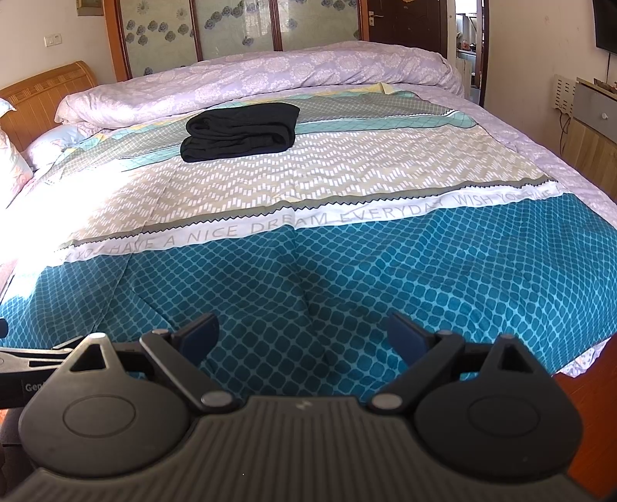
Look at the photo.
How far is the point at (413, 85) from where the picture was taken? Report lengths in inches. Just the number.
38.0
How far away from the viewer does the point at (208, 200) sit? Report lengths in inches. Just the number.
15.3
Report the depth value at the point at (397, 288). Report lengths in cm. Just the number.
24.0
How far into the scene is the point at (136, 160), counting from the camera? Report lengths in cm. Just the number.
58.3
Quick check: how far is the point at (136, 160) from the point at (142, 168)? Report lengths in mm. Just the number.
83
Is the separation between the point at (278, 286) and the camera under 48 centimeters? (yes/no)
yes
